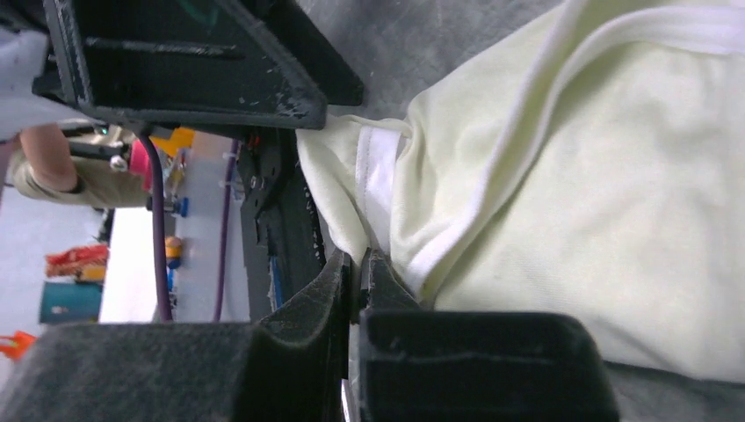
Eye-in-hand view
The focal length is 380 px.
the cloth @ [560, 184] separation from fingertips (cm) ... 8
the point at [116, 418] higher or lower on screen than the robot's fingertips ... lower
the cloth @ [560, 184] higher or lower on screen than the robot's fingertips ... higher
